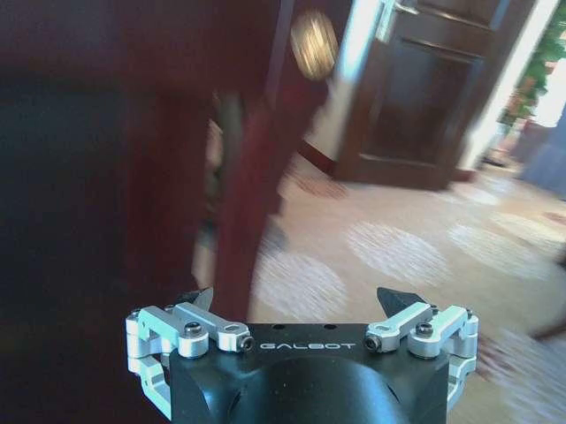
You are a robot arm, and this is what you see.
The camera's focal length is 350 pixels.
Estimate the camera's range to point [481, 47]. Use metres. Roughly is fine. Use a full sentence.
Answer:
From where the picture was taken, point [481, 47] is about 1.7 metres away.
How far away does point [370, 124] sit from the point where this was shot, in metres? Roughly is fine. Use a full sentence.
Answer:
The distance from the camera to point [370, 124] comes out to 1.8 metres.
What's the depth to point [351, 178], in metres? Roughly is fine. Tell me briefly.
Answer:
The camera is separated from point [351, 178] by 2.0 metres.
